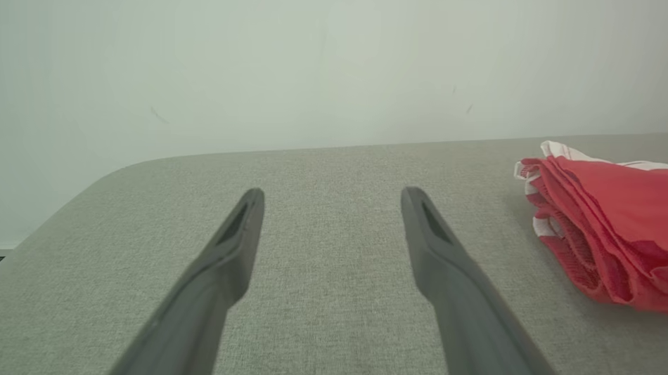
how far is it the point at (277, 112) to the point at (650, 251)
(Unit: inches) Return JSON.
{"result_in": 22.4}
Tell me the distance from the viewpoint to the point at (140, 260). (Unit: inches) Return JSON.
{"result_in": 11.6}
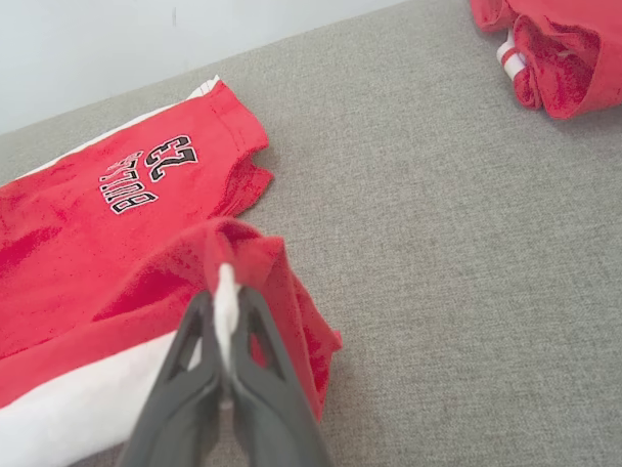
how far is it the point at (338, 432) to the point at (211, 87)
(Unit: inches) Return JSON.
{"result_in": 10.3}
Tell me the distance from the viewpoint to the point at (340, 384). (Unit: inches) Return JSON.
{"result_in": 7.7}
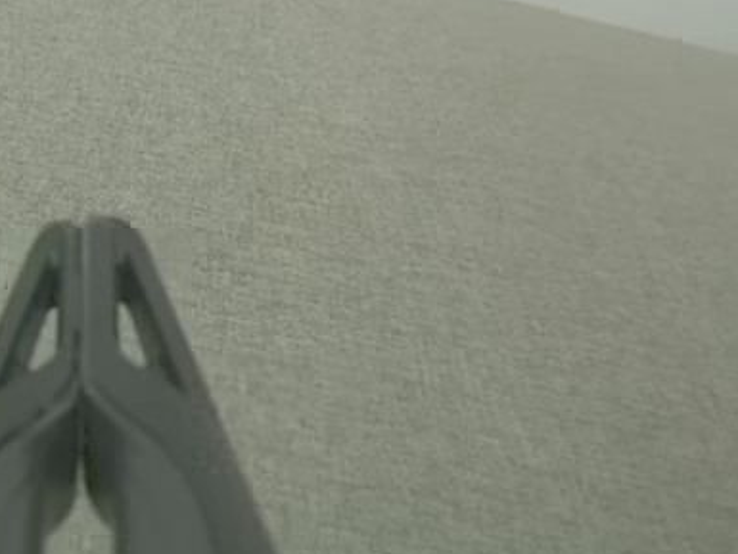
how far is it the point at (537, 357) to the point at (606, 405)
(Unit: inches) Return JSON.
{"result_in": 0.8}
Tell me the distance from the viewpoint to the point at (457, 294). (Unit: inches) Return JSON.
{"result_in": 11.0}
